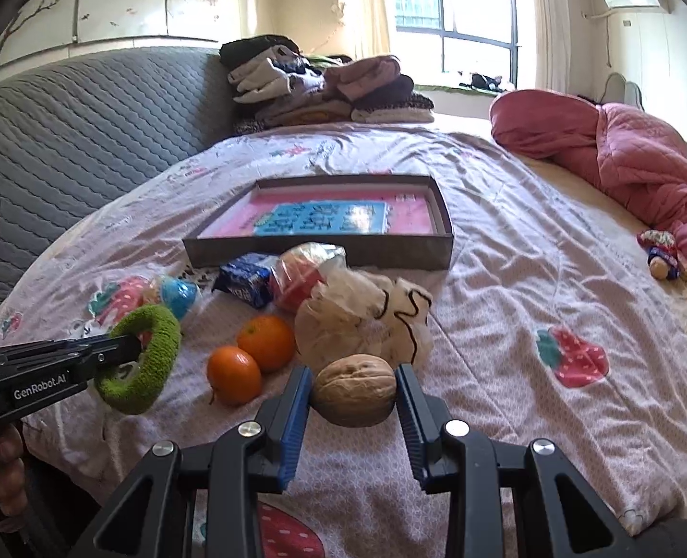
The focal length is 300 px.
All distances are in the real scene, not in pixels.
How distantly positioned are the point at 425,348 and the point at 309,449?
0.093 m

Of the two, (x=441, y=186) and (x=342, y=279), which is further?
(x=441, y=186)

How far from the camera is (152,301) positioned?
0.203 meters

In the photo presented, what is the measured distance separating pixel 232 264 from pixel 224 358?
0.114 m

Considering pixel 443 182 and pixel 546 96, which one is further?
pixel 546 96

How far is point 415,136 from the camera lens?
810 mm

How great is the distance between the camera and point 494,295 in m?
0.238

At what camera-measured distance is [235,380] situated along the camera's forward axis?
0.167 metres

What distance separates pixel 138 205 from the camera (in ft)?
1.809

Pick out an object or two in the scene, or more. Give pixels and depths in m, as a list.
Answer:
- walnut (355, 389): 0.103 m

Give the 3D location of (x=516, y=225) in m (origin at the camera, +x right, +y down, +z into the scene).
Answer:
(0.228, -0.075, 0.339)

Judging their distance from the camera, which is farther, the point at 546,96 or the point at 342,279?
the point at 546,96

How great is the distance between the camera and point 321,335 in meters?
0.183

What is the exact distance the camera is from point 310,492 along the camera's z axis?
124 millimetres

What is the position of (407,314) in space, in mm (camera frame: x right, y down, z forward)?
(40, 23, 182)

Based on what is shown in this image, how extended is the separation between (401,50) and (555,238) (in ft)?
11.473

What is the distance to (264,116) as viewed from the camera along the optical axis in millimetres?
1320

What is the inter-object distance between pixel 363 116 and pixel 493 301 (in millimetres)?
1256
